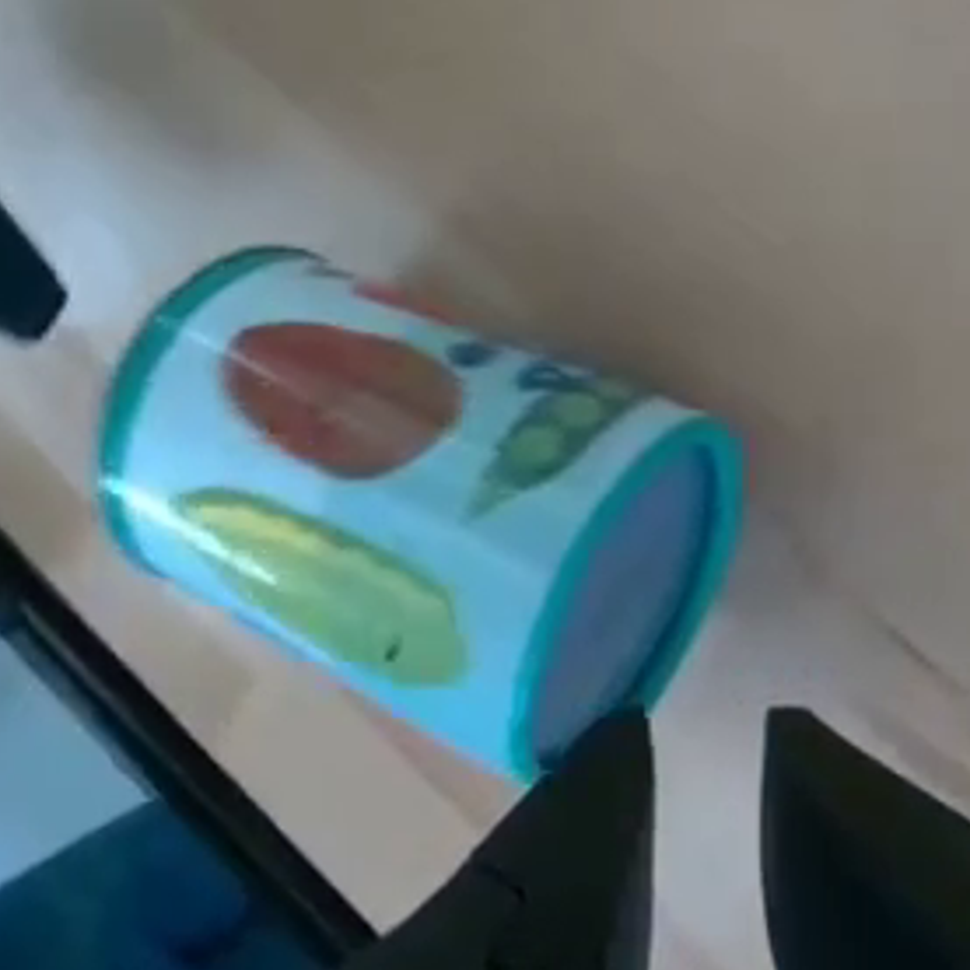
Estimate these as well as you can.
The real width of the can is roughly 0.051m.
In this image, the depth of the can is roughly 0.143m.
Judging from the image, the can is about 0.094m long.
